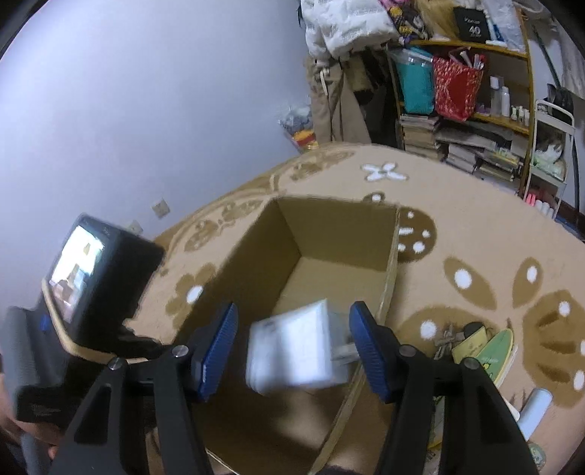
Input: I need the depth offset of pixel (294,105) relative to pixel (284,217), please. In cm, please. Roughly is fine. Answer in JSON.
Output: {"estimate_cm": 96}
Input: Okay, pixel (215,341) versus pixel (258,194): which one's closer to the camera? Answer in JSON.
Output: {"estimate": "pixel (215,341)"}
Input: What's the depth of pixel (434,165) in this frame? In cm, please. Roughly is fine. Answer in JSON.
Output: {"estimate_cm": 42}
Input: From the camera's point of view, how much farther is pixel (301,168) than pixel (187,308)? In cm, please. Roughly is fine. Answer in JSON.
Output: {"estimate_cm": 25}
